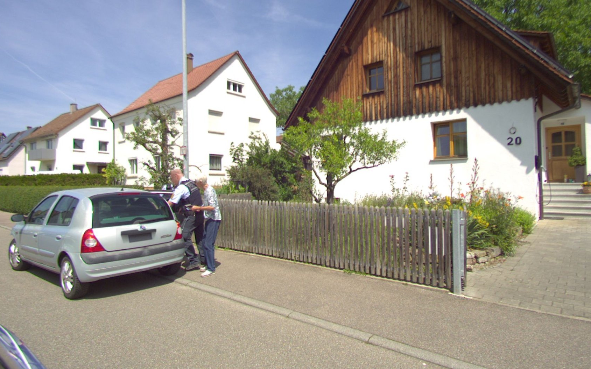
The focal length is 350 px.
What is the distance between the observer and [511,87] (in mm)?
10693

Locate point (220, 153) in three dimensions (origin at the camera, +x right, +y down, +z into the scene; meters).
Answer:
(-5.24, -2.15, 24.36)

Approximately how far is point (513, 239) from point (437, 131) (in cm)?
698

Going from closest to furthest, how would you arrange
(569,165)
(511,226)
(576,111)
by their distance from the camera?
(511,226), (576,111), (569,165)

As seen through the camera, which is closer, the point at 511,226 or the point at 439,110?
the point at 511,226

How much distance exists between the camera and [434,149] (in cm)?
1238

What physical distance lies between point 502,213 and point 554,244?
5.67 feet

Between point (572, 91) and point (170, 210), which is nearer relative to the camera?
point (170, 210)

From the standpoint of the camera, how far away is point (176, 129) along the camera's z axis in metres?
12.0

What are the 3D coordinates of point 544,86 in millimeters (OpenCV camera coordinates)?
(8164, -3124, 11381)

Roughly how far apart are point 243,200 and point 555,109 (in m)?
12.0

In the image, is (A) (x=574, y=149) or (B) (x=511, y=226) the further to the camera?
(A) (x=574, y=149)

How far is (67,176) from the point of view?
32107 mm

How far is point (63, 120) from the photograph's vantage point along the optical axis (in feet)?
131

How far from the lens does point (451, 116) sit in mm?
11838

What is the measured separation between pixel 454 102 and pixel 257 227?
8074 mm

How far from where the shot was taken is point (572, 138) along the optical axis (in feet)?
45.4

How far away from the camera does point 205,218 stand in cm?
561

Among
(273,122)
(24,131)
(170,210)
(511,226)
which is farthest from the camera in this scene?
(24,131)

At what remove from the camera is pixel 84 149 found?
38.3 meters

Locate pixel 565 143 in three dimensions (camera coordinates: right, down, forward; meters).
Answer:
(10.00, -1.47, 12.92)

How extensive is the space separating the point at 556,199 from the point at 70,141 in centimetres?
4178

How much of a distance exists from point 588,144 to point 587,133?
1.25 ft
